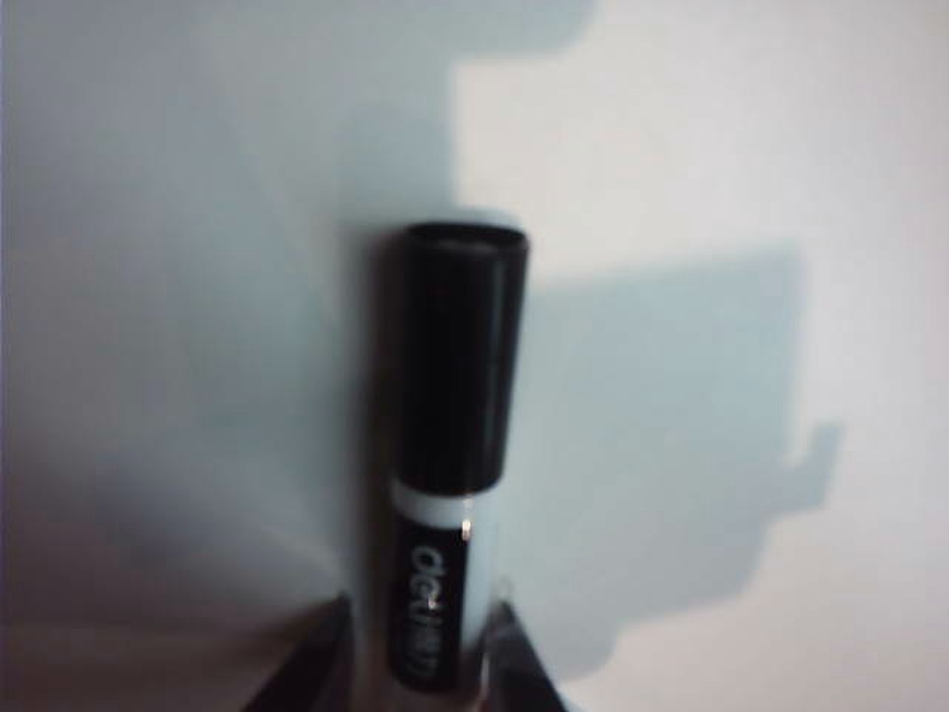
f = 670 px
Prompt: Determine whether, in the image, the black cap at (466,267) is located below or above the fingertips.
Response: above

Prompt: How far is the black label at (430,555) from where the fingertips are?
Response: 0.6 in

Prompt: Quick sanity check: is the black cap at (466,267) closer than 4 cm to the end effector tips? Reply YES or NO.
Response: NO

